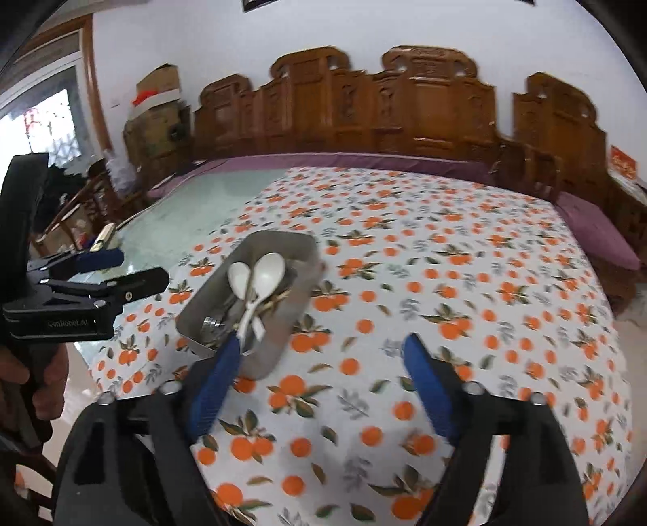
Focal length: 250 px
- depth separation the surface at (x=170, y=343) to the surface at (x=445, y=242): 10.0 centimeters.
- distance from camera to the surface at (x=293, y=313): 29.3 centimeters.
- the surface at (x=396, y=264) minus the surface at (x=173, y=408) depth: 30.3 centimeters.
